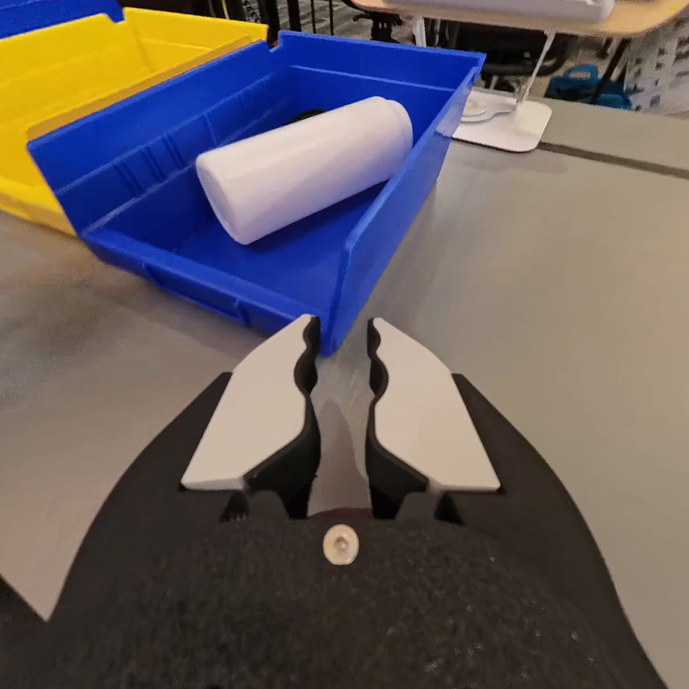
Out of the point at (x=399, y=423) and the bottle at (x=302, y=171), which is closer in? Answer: The point at (x=399, y=423)
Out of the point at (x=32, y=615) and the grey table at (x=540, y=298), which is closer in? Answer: The point at (x=32, y=615)
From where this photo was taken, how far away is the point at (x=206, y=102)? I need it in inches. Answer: 10.0 inches
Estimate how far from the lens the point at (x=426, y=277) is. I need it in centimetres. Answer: 25.0 centimetres
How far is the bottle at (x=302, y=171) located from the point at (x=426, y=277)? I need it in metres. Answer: 0.132 metres
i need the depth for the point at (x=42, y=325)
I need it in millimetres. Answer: 225 millimetres
